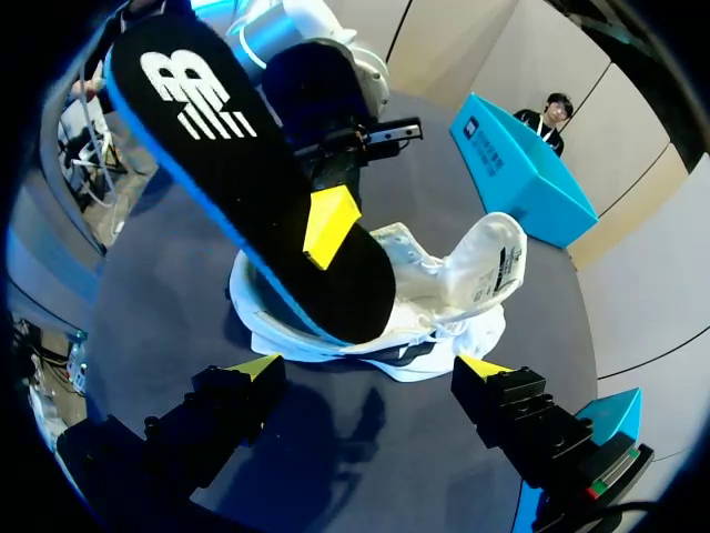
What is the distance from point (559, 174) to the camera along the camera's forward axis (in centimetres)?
45.4

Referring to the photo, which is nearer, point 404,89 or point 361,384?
point 361,384

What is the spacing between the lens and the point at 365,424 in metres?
0.203

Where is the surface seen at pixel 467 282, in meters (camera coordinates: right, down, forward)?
(0.076, 0.007, 0.171)

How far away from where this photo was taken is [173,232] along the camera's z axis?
0.230 metres

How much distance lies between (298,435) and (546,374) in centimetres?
38.3

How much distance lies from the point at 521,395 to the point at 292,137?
0.201 m

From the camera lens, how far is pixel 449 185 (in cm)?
41.5

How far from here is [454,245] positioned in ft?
1.125

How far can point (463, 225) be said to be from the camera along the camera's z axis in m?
0.371

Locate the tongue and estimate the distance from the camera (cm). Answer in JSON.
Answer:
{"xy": [499, 250], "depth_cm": 14.3}

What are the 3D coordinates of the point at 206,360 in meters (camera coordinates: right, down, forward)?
(-0.169, 0.090, 0.186)

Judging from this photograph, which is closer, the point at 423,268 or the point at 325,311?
the point at 325,311

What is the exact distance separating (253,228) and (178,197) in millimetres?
327

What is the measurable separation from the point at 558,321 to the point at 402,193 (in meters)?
0.393

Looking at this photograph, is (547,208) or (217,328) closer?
(217,328)

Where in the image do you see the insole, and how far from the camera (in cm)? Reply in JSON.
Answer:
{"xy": [239, 167], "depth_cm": 6.4}

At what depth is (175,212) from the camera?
24.2 centimetres

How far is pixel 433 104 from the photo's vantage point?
65.1 cm
